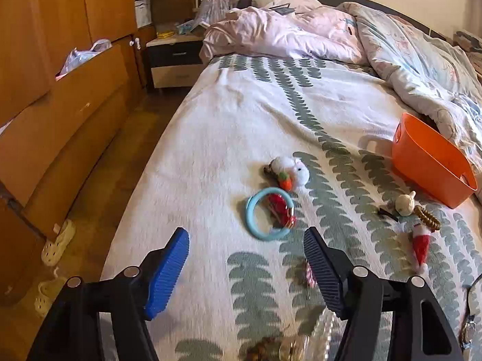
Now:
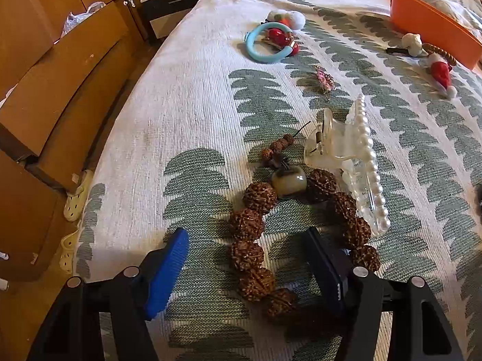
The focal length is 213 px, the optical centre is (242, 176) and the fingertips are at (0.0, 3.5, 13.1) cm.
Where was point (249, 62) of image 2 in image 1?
[247, 237]
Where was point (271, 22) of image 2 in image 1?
[275, 188]
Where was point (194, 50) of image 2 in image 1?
[194, 197]
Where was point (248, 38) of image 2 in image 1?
[249, 206]
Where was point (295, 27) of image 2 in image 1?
[297, 186]
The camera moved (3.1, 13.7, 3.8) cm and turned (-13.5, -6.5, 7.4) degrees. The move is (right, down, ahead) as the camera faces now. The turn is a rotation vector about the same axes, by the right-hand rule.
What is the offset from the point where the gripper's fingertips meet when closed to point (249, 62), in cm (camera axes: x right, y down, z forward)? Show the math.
Same point in image 1: (247, 237)
Lens distortion: too large to triangulate
Estimated depth: about 21.1 cm
Right of the camera: about 0.8 cm
Down from the camera: about -12.6 cm
Offset = (right, down, depth) - fingertips = (0.8, -12.6, 21.1) - (0.0, 3.5, 13.1) = (0.8, -16.1, 8.0) cm
Between the fingers? no
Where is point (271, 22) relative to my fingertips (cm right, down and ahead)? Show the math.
Same point in image 1: (275, 188)
Lens distortion: too large to triangulate
Estimated depth: about 20.8 cm
Right of the camera: about 3.5 cm
Down from the camera: about -18.7 cm
Offset = (right, down, depth) - fingertips = (3.5, -18.7, 20.8) - (0.0, 3.5, 13.1) = (3.5, -22.2, 7.7) cm
Between the fingers? no
